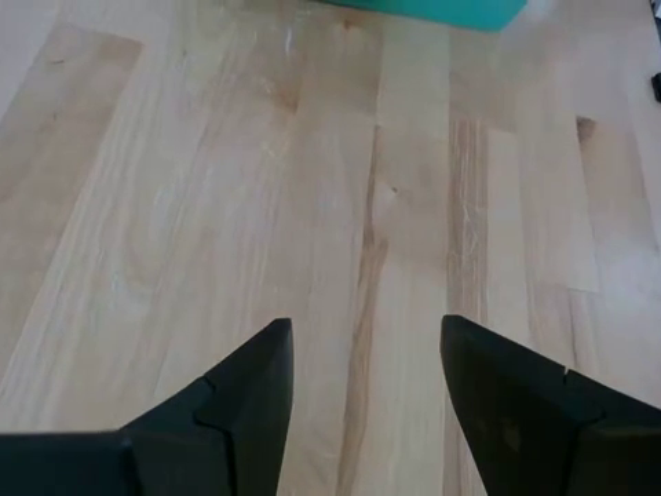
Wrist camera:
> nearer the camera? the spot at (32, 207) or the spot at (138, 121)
spot at (32, 207)
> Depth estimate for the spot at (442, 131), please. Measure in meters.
0.276
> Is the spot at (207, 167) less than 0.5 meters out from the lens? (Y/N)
Y
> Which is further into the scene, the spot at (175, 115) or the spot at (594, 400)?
spot at (175, 115)
